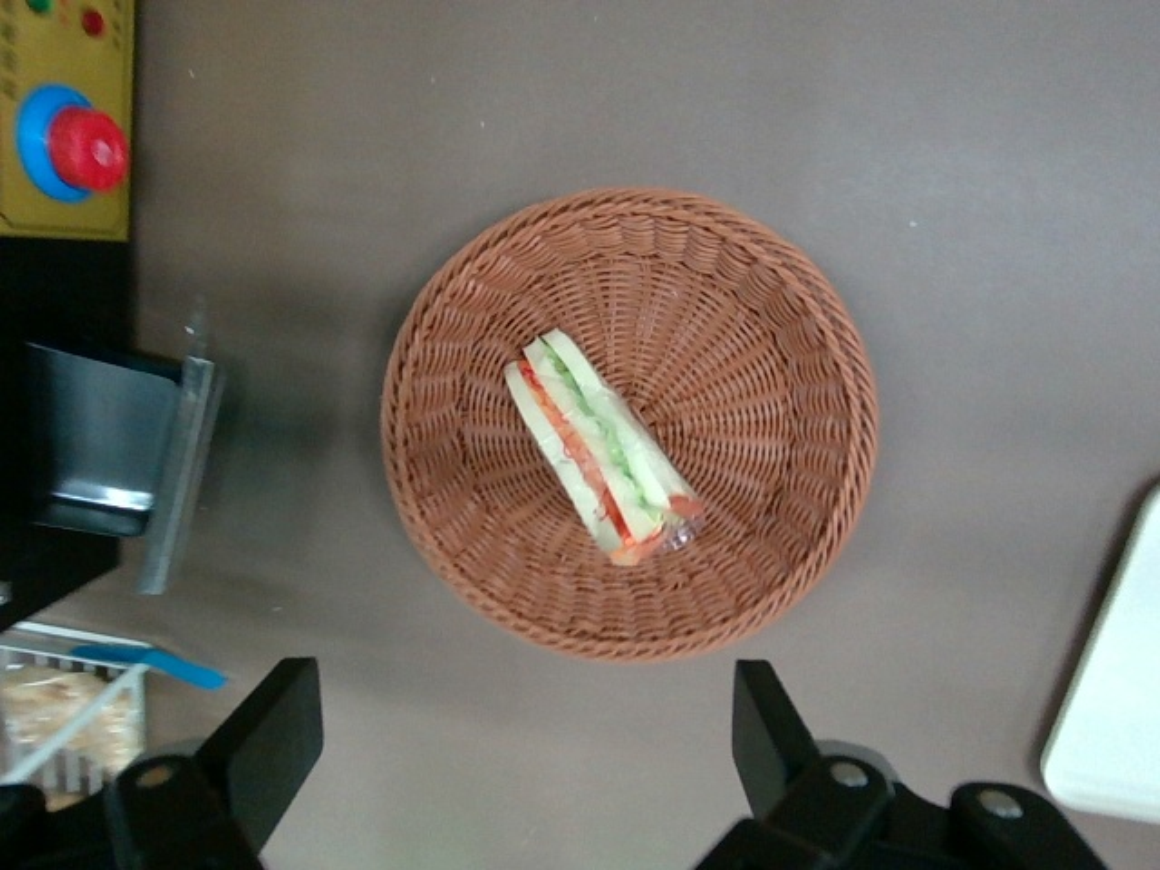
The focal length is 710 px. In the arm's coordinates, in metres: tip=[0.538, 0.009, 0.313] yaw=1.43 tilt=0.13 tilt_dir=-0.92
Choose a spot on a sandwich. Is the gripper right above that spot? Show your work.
Sandwich: pixel (599, 444)
Going straight down, the gripper lands at: (597, 433)
Offset right in the picture ~ 0.001 m
Offset up in the picture ~ -0.005 m
Picture right, in the arm's axes = (cos(yaw), sin(yaw)) = (cos(1.43), sin(1.43)) = (0.140, 0.990)
Picture up, in the arm's axes = (-sin(yaw), cos(yaw)) = (-0.990, 0.140)
Move = offset right * picture right + offset up * picture up = 0.001 * (0.140, 0.990) + (-0.005) * (-0.990, 0.140) = (0.005, 0.000) m
Target = tip + move = (0.538, 0.009) + (0.005, 0.000) = (0.543, 0.009) m
Length of the move = sqrt(0.005**2 + 0.000**2) = 0.005 m
Lined up (within 0.02 m)? 0.005 < 0.02, so yes
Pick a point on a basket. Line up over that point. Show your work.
Basket: pixel (782, 345)
Going straight down, the gripper lands at: (597, 433)
Offset right in the picture ~ 0.110 m
Offset up in the picture ~ 0.040 m
Picture right, in the arm's axes = (cos(yaw), sin(yaw)) = (cos(1.43), sin(1.43)) = (0.140, 0.990)
Picture up, in the arm's axes = (-sin(yaw), cos(yaw)) = (-0.990, 0.140)
Move = offset right * picture right + offset up * picture up = 0.110 * (0.140, 0.990) + 0.040 * (-0.990, 0.140) = (-0.024, 0.114) m
Target = tip + move = (0.538, 0.009) + (-0.024, 0.114) = (0.514, 0.123) m
Length of the move = sqrt((-0.024)**2 + 0.114**2) = 0.116 m
Lined up before moving (within 0.02 m)? 0.116 >= 0.02, so no
